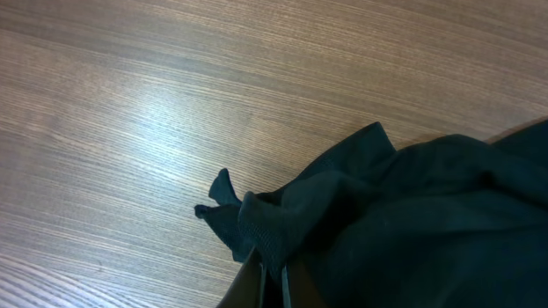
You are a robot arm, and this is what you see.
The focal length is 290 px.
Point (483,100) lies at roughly 32.7 cm from the camera.
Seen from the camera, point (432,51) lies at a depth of 33.6 cm.
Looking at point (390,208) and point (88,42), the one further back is point (88,42).
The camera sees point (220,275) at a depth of 29.2 cm.
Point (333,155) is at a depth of 30.9 cm.
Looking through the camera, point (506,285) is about 27.1 cm away.
